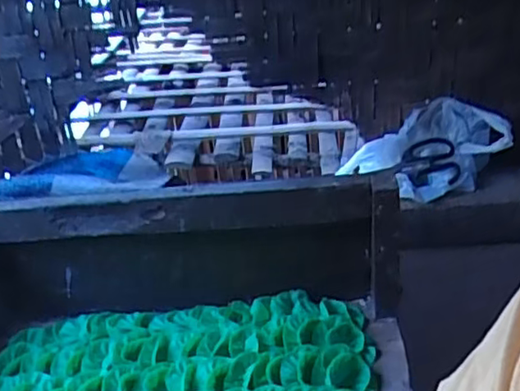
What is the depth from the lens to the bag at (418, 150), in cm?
83.7
